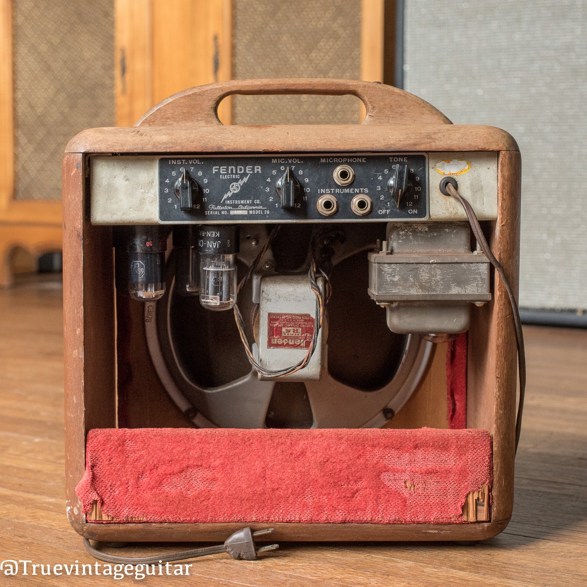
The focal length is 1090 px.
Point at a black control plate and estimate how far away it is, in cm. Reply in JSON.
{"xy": [313, 179], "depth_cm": 92.5}
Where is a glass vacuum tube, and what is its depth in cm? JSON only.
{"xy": [217, 266], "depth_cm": 97.7}
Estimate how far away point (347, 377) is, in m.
1.129
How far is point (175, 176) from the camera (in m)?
0.924
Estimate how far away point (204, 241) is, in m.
0.958
